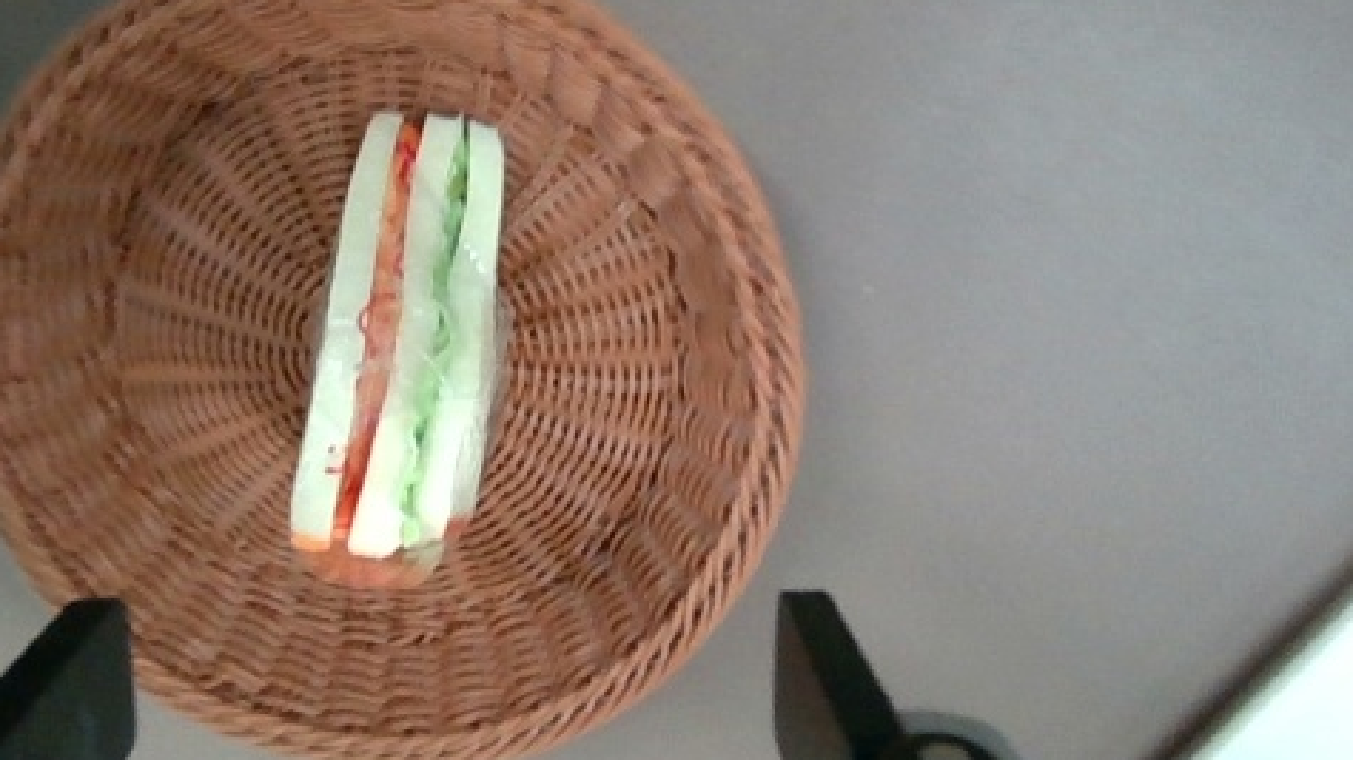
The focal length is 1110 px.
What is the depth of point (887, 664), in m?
0.437
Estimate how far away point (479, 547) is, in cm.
42.2
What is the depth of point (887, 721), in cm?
11.6
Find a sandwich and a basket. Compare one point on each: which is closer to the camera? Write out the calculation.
Sandwich: at (408, 342), depth: about 32.9 cm
Basket: at (135, 405), depth: about 42.7 cm
Compare the depths: 32.9 < 42.7
Closer to the camera: sandwich
